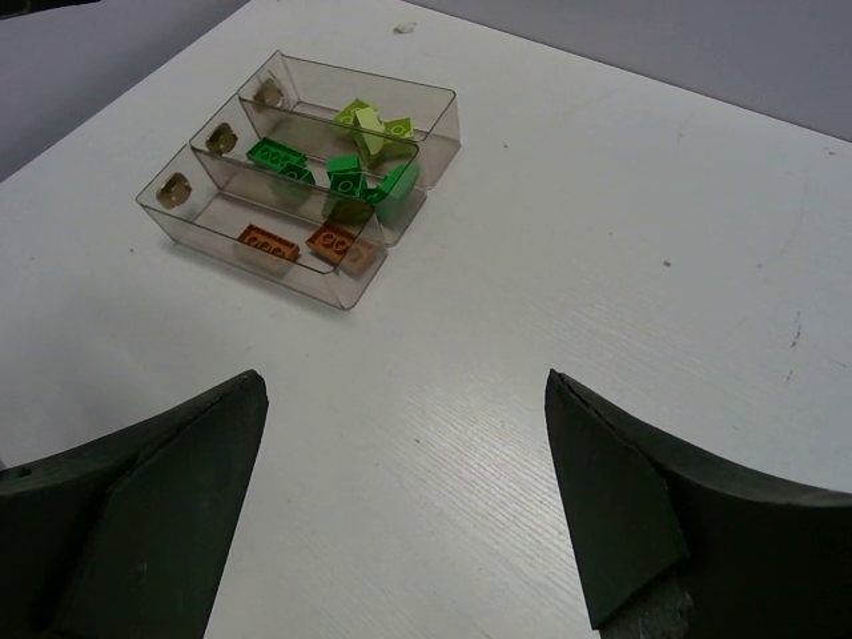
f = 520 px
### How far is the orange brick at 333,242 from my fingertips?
37.4 cm

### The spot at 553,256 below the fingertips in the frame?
no

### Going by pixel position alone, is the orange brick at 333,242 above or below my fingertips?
above

